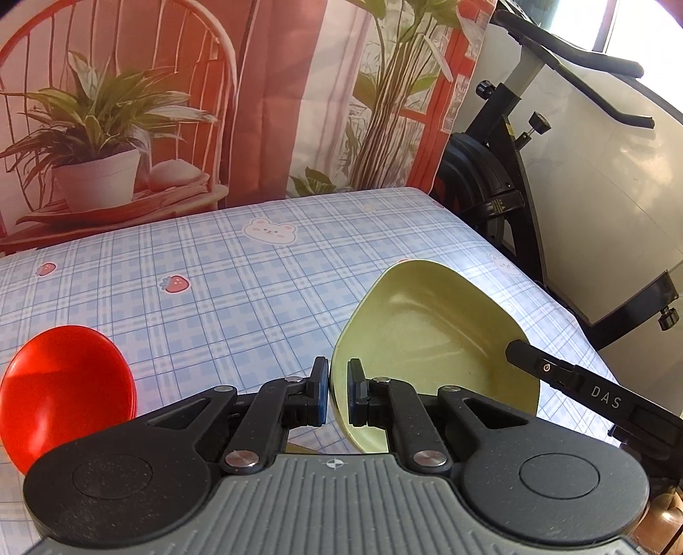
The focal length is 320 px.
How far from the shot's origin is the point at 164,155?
1.321ft

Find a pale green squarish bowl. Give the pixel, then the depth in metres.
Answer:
(431, 341), 0.213 metres

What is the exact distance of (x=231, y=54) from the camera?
33.9 cm

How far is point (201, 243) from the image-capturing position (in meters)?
0.349

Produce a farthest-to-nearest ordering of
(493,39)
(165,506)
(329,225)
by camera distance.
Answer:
(493,39) → (329,225) → (165,506)

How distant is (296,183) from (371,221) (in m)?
0.209

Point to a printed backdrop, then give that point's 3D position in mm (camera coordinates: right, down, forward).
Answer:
[170,106], at (-231, -255, 352)

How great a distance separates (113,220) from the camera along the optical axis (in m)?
0.408

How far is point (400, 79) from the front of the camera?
49.3 centimetres

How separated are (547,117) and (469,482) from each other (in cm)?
109.8

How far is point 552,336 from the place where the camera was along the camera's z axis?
1.187 ft

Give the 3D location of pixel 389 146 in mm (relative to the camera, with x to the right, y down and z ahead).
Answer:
(112, -293, 608)

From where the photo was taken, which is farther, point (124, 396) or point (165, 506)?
point (124, 396)

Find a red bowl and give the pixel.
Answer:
(64, 389)

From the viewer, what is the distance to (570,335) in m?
0.373

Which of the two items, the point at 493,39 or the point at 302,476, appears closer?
the point at 302,476

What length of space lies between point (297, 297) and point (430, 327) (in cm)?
14.8

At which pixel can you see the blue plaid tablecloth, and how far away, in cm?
(239, 290), 31.1 cm

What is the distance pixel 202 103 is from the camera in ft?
1.235

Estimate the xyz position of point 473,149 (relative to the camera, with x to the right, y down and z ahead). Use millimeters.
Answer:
(362, -364, 722)

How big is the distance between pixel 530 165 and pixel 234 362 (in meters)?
1.029

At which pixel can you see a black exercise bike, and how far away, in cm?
[512, 170], 65.8 cm
